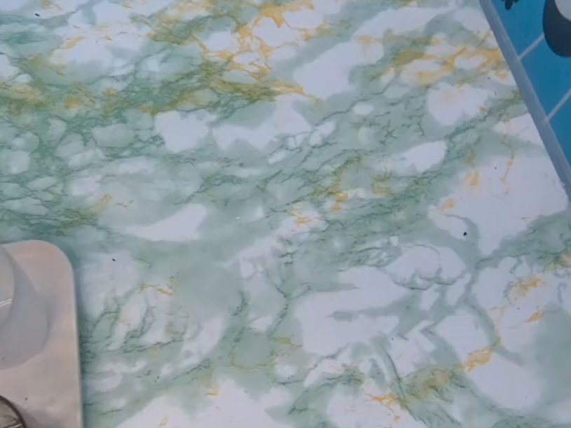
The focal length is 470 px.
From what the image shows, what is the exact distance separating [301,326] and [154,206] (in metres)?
0.149

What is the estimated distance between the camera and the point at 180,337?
0.332m

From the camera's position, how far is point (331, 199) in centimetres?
39.7

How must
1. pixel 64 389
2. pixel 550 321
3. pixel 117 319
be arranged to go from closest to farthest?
1. pixel 64 389
2. pixel 117 319
3. pixel 550 321

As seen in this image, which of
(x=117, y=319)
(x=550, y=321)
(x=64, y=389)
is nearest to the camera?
(x=64, y=389)

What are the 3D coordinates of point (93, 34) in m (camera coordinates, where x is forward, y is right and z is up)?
(0.457, -0.185, 0.159)

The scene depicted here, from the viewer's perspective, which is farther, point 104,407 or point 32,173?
point 32,173

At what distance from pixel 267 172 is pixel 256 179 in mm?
11

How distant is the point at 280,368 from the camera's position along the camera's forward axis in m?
0.330

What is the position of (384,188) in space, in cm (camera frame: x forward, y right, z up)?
(40.6, 8.0, 1.7)

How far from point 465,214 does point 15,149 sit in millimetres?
380

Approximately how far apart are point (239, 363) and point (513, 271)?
0.221 m

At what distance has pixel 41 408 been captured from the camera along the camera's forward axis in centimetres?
29.7

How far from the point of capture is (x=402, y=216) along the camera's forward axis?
1.298 ft

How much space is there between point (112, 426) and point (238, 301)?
12.2cm

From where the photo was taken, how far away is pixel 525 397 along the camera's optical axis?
1.108 ft

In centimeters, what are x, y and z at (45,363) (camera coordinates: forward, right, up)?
(31.1, -17.1, -10.0)

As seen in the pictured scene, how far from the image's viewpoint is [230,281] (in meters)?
0.356

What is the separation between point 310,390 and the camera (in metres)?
0.324

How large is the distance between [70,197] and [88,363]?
0.133 metres

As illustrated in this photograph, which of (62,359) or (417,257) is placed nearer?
(62,359)

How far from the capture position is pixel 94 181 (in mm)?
385
